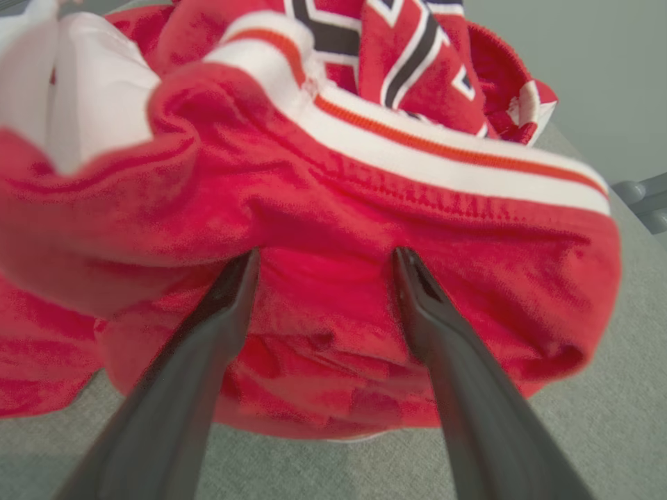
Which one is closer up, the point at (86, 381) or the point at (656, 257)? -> the point at (86, 381)
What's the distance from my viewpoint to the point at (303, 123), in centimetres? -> Approximately 7.2 centimeters.
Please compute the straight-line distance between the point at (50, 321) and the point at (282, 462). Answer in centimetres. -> Approximately 9.5 centimeters.
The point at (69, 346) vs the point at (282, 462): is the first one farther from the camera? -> No.
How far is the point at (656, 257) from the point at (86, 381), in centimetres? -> approx 35.5 centimeters
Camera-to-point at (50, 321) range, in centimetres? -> The depth is 9.2 centimeters.
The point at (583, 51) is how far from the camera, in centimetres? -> It's 43.1 centimeters away.
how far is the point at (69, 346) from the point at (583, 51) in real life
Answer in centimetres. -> I get 59.6 centimeters.
